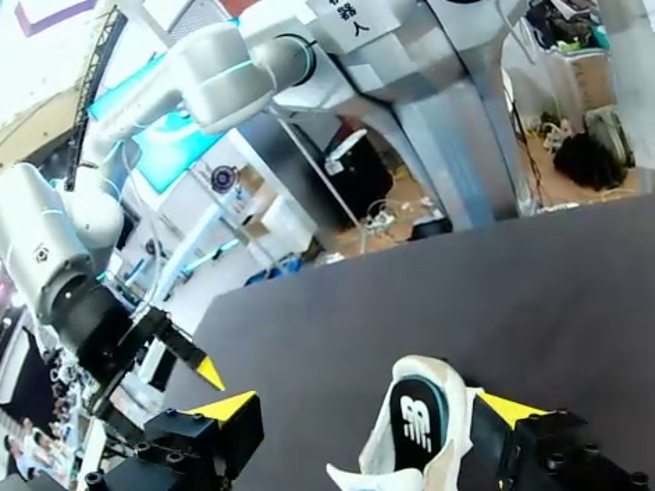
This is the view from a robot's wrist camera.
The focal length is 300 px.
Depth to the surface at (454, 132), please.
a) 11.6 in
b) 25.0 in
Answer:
b
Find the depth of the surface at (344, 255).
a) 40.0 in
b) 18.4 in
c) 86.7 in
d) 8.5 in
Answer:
c
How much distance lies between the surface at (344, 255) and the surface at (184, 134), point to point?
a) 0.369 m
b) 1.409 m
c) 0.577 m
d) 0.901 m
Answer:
b
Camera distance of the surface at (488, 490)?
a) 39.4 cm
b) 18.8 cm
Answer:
b
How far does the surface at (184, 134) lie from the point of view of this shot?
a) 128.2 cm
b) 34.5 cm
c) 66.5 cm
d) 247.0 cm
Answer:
a
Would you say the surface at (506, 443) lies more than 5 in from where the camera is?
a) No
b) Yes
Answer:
a
